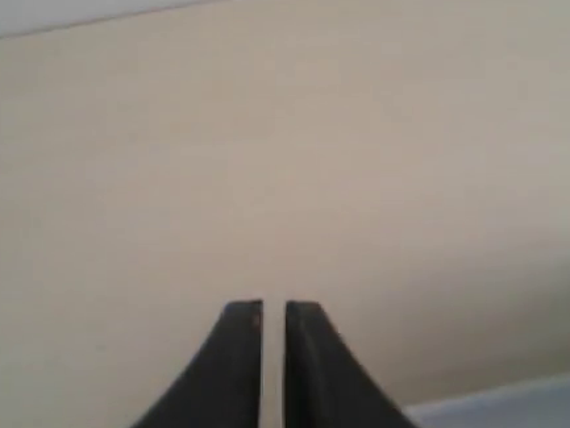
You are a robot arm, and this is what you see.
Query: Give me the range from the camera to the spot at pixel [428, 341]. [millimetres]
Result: 374 millimetres
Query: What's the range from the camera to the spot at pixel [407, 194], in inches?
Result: 16.0 inches
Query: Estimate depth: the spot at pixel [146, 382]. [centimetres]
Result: 36.1 centimetres
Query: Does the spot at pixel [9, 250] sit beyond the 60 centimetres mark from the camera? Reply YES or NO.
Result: NO
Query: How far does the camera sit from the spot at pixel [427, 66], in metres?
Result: 0.442 metres
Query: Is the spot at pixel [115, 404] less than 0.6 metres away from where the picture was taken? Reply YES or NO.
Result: YES
